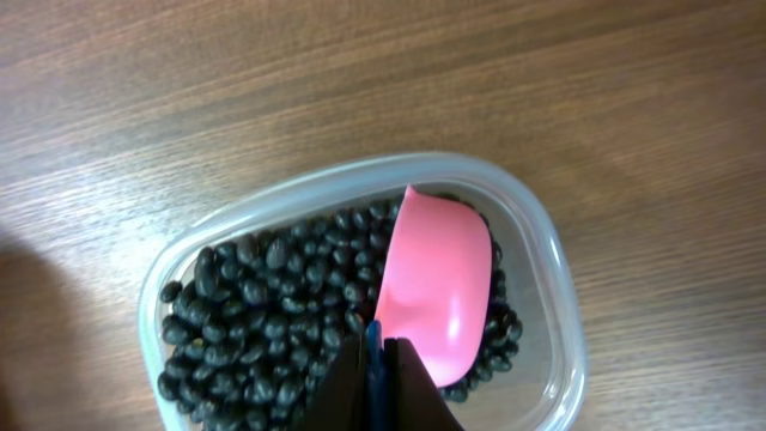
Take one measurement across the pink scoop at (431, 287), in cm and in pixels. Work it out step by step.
Actual size ≈ 3.8 cm
Endpoints: (383, 277), (487, 300)
Size in pixels = √((487 − 383)² + (300 − 277)²) = 107 px
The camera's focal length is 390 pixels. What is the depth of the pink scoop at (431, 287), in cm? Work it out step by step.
Depth = focal length × actual size ÷ size in pixels = 390 × 3.8 ÷ 107 = 13.9 cm
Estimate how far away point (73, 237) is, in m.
0.23
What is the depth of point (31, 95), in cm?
22.7
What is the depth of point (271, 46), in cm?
21.1
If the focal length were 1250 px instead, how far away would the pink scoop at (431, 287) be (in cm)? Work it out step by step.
Depth = focal length × actual size ÷ size in pixels = 1250 × 3.8 ÷ 107 = 44.4 cm
